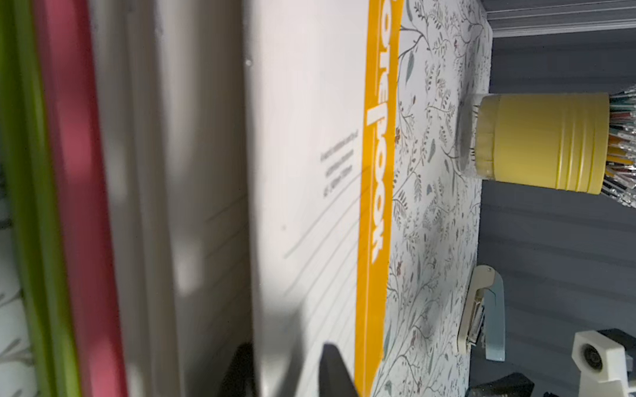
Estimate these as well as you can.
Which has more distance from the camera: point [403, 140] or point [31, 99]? point [403, 140]
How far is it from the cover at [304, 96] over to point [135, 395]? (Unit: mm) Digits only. 77
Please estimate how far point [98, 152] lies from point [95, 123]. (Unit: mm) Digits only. 6
